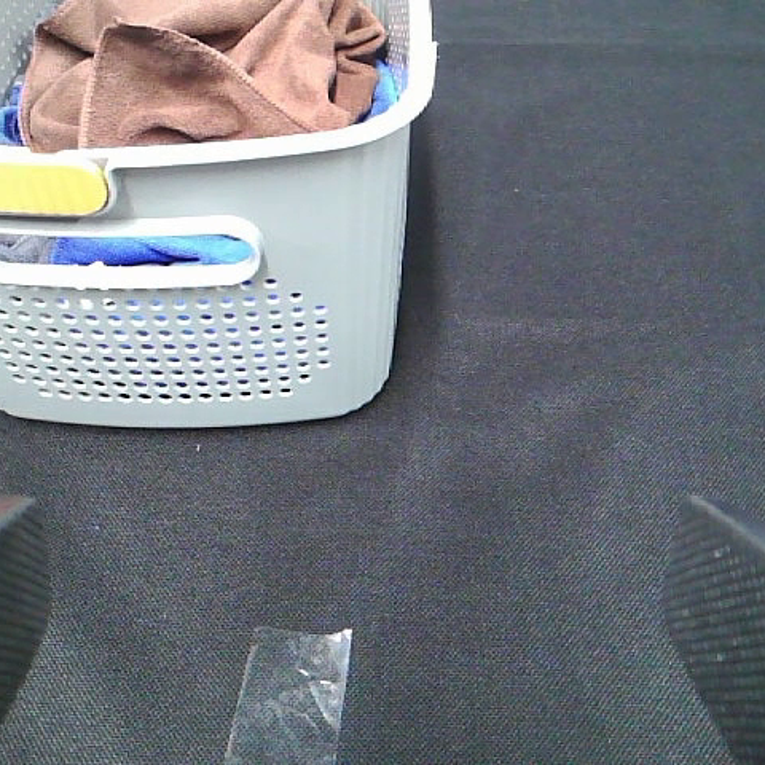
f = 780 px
The Euclidean distance from the gripper fingertips to the grey perforated basket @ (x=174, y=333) is 254 mm.
The lateral move that lines the hand up with the brown towel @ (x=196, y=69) is 87 mm to the left.
In the pointing direction, the distance still to close between the jaws and the brown towel is 375 mm.
According to the wrist camera, the brown towel sits relative to the claw's center line at 61 mm up.
